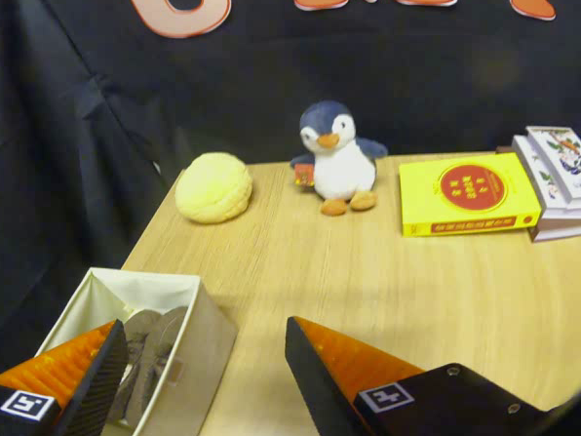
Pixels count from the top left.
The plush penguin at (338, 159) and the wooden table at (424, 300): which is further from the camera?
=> plush penguin
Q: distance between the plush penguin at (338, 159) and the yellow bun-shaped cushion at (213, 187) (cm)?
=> 25.0
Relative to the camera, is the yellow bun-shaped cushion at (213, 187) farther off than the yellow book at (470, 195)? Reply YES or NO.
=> YES
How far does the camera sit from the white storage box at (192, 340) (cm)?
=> 32.6
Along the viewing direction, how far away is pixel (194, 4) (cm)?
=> 57.7
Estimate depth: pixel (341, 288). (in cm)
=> 50.1
